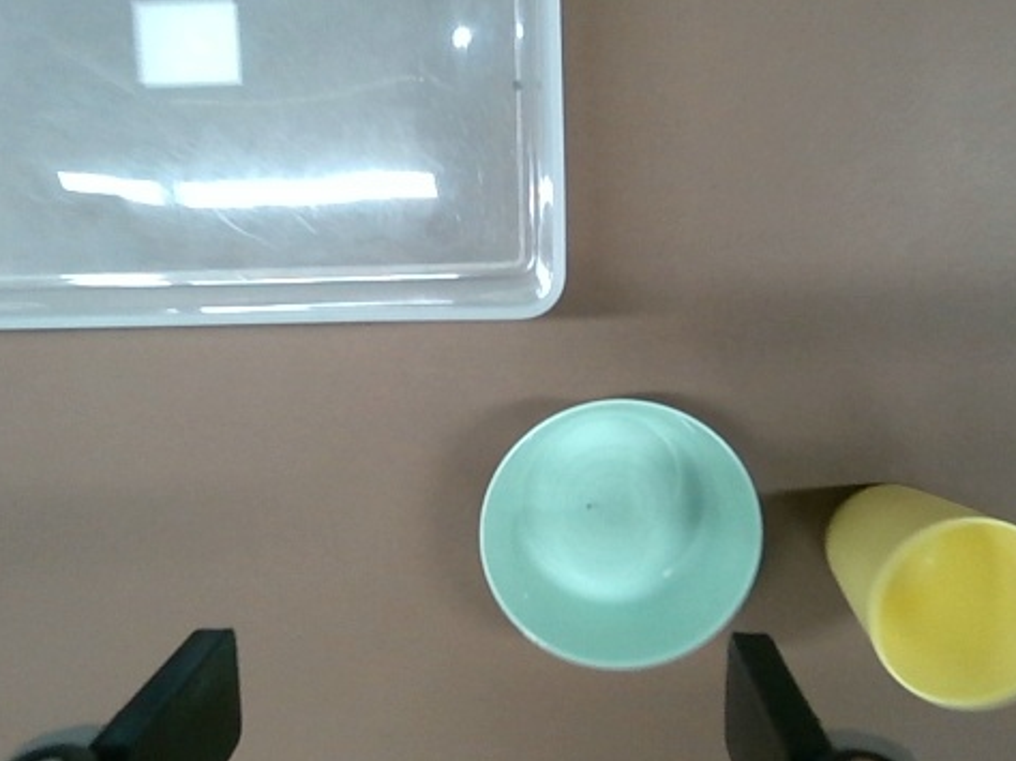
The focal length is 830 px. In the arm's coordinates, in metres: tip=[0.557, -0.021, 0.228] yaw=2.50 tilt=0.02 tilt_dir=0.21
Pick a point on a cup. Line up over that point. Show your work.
Cup: at (620, 517)
Where the gripper would land: (517, 459)
Gap right in the picture ≈ 0.047 m
Gap up in the picture ≈ -0.034 m
Picture right, in the arm's axes = (cos(yaw), sin(yaw)) = (cos(2.50), sin(2.50)) = (-0.801, 0.598)
Picture up, in the arm's axes = (-sin(yaw), cos(yaw)) = (-0.598, -0.801)
Move = gap right × picture right + gap up × picture up = 0.047 × (-0.801, 0.598) + (-0.034) × (-0.598, -0.801) = (-0.017, 0.055) m
New position = tip + move = (0.557, -0.021) + (-0.017, 0.055) = (0.540, 0.034) m
Distance to move = √((-0.017)² + 0.055²) = 0.058 m
Lined up before moving (within 0.02 m)? 0.058 ≥ 0.02, so no
